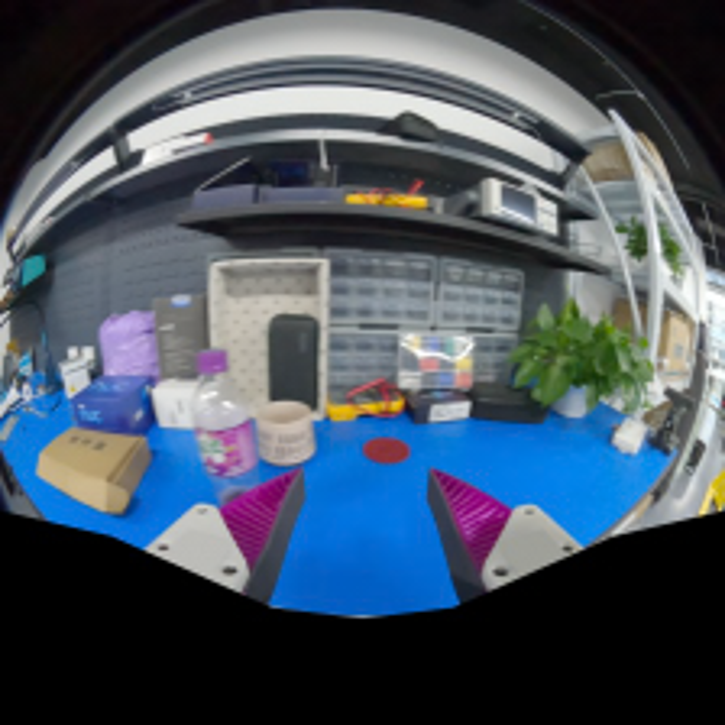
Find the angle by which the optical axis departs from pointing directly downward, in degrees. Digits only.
74
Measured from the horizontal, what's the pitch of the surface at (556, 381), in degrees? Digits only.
65
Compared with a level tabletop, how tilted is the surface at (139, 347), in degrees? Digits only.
81
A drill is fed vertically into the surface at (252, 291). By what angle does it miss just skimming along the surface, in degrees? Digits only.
0
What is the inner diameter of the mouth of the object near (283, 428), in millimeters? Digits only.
85
